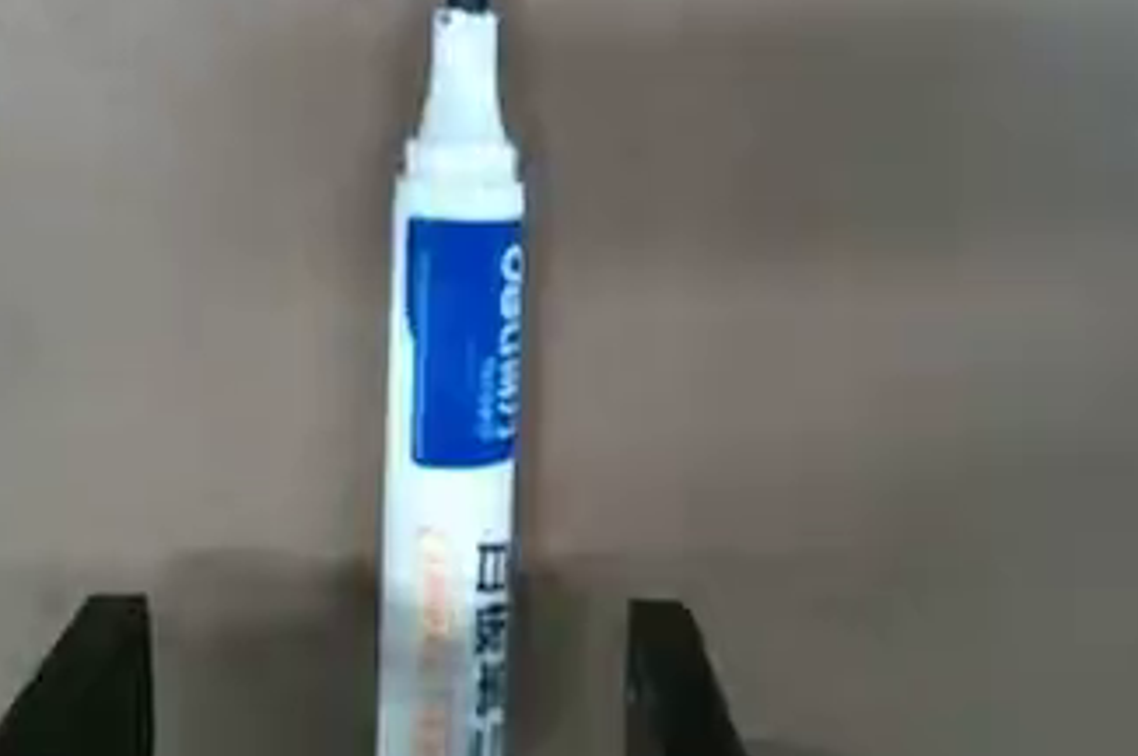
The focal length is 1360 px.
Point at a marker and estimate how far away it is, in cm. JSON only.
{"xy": [453, 481], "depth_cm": 14.8}
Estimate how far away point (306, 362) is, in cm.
16.6
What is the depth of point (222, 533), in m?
0.168
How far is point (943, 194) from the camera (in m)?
0.162
